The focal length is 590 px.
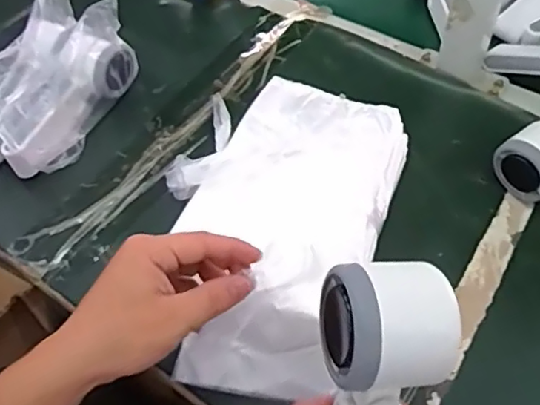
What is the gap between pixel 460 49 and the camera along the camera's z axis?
1.922 feet

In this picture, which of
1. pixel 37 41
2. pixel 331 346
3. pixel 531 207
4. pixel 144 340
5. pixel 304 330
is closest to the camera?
pixel 331 346

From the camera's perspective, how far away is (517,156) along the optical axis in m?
0.513

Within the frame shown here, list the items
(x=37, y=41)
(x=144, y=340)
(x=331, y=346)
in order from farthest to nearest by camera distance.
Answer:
(x=37, y=41), (x=144, y=340), (x=331, y=346)

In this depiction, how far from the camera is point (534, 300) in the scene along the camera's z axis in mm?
485

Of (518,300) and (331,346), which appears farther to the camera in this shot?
(518,300)

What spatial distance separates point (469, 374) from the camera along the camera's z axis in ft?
1.499

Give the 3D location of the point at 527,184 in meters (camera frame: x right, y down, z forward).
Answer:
(0.227, -0.017, 0.516)

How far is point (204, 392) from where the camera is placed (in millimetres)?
454

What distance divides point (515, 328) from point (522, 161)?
5.62 inches

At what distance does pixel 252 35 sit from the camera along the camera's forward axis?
2.240 ft

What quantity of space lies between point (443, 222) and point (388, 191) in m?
0.059

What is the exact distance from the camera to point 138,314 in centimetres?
35.9

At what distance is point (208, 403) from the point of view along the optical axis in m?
0.453

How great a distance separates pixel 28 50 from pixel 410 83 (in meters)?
0.396

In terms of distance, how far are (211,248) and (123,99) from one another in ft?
0.998

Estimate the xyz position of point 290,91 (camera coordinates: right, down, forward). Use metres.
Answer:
(0.020, -0.110, 0.573)

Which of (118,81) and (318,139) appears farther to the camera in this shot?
(118,81)

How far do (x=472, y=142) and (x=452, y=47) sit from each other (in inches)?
4.01

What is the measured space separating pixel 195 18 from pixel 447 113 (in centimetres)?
32.9

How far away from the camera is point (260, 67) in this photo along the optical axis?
642mm

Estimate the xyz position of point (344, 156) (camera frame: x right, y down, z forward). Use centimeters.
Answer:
(6.7, -4.2, 52.6)

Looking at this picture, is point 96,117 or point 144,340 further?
point 96,117
